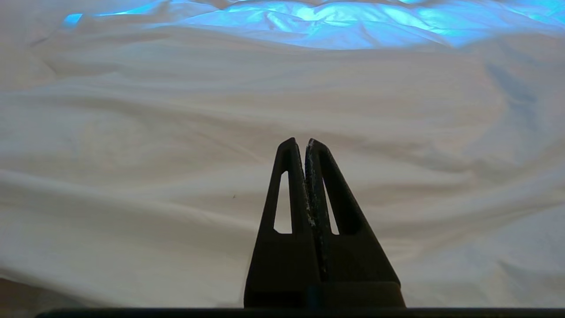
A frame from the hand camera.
Query: Could you estimate how far the spot at x=369, y=195 is from the camera?
a. 28.6 inches b. 17.3 inches c. 47.4 inches d. 10.4 inches
Result: d.
